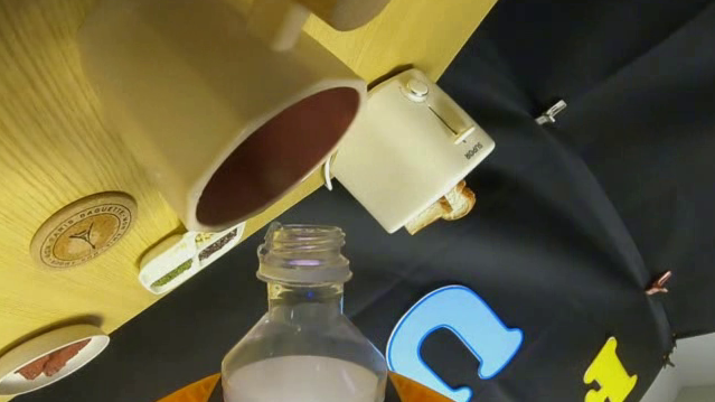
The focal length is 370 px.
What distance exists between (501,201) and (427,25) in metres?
0.633

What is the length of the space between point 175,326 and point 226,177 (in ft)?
1.972

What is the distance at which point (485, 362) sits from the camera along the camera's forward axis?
73.2cm

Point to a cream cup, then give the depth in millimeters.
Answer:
(212, 97), 75 millimeters

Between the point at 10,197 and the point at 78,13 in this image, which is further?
the point at 10,197

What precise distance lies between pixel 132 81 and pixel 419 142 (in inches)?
13.88

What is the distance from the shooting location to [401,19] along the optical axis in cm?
32.2

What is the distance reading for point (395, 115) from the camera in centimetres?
41.2

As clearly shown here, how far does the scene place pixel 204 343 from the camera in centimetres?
57.9

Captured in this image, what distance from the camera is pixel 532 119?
1009 mm

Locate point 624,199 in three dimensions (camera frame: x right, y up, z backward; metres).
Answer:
(0.868, 0.023, -0.953)

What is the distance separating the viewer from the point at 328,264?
113mm

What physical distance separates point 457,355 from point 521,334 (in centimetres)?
20.0

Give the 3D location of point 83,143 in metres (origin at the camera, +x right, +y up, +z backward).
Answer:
(-0.135, 0.036, -0.144)

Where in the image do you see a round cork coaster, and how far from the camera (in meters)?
(84, 230), 0.197 meters

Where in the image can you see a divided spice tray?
(189,256)

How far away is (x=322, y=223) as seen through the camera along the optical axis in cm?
73.9

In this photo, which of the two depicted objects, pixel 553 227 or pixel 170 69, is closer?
pixel 170 69

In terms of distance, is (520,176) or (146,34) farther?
(520,176)

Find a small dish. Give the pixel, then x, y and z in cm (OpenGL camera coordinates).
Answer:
(47, 363), at (-33.2, -20.0, -25.2)

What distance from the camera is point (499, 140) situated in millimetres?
980
